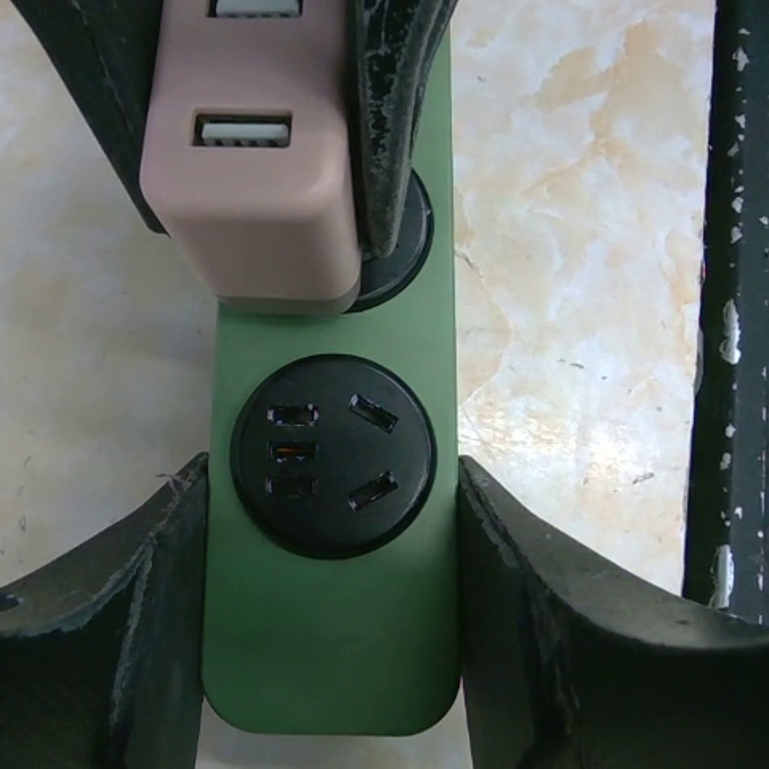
Figure out the distance from the fingertips to the plug at (245, 164). [cm]
Answer: 8.0 cm
Please estimate the fingertips' distance from the green power strip at (330, 648). [cm]
Answer: 4.0 cm
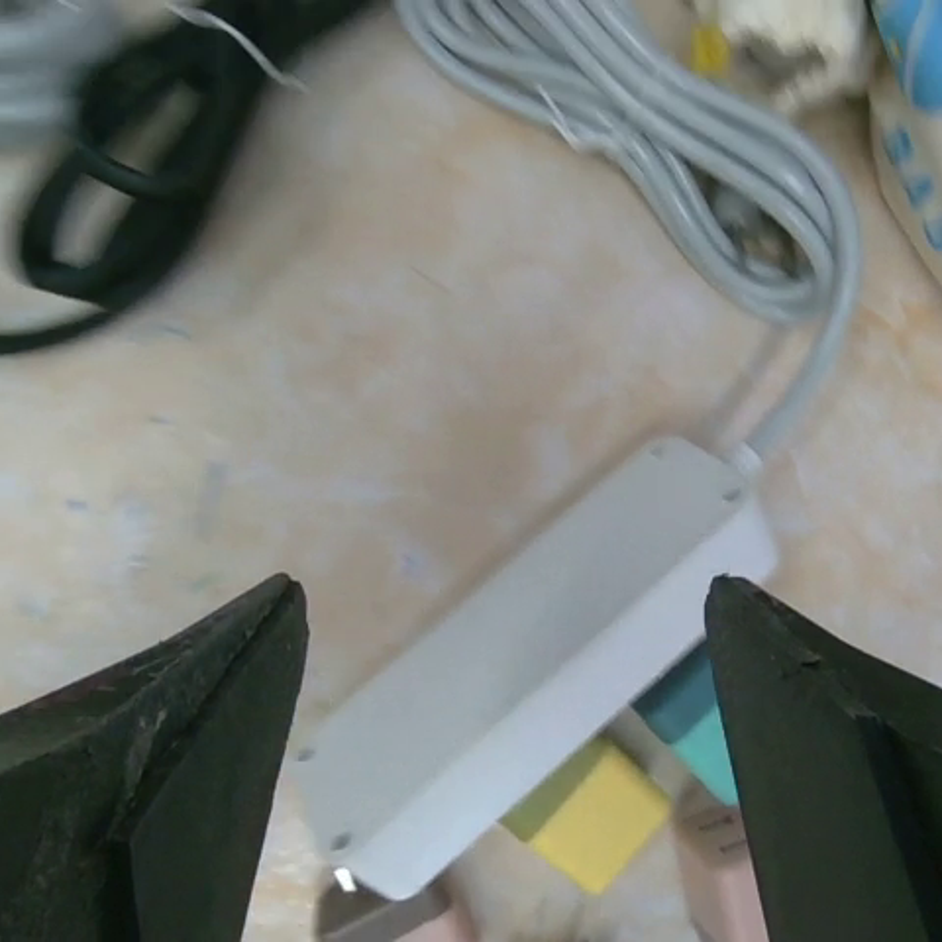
Figure out the distance from the fingertips to the white power strip at (468, 721). [cm]
Answer: 10.3 cm
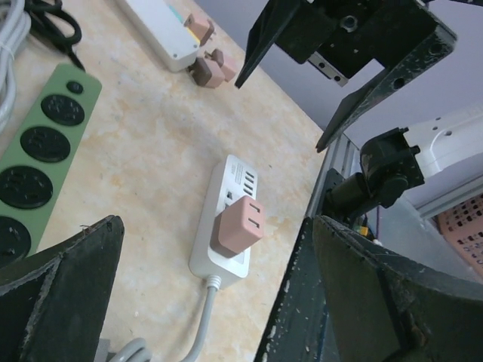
Figure out the distance from the fingertips to the pink plug at (241, 219). [cm]
Answer: 13.1 cm
